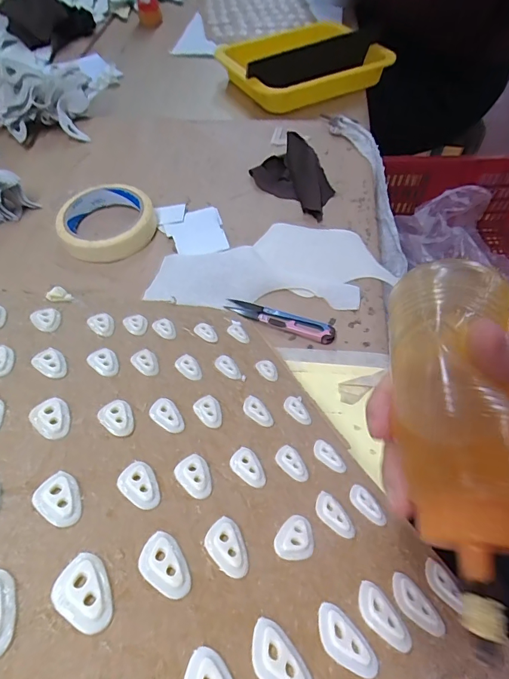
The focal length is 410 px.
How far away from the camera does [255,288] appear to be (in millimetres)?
387

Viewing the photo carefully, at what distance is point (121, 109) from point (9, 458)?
0.70m

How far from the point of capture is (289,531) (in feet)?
0.60

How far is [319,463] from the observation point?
23.8 cm

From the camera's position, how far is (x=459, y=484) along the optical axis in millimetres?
137

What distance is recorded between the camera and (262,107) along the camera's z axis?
644 millimetres

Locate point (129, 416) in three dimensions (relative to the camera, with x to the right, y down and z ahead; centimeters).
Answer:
(-6.5, 4.0, 21.3)

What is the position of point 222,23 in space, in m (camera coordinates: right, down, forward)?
(-0.067, -0.659, 0.850)

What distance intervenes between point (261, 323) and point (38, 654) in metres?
0.28

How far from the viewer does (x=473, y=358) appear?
149 mm

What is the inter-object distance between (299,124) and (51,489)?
52.0 centimetres

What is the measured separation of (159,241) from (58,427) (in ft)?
0.90

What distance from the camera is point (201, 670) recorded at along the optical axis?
0.13m

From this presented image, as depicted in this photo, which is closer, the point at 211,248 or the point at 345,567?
the point at 345,567

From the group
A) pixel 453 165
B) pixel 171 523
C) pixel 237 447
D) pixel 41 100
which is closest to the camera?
pixel 171 523

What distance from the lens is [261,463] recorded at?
221 mm

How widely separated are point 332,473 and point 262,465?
0.04 metres

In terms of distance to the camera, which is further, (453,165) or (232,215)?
(453,165)

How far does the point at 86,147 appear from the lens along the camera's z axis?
1.735 ft

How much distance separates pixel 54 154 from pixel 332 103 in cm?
44.3

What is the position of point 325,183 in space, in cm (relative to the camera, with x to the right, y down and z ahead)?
(8.1, -17.7, 46.5)

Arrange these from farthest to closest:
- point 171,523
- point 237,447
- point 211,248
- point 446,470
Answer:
point 211,248, point 237,447, point 171,523, point 446,470

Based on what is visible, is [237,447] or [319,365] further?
[319,365]
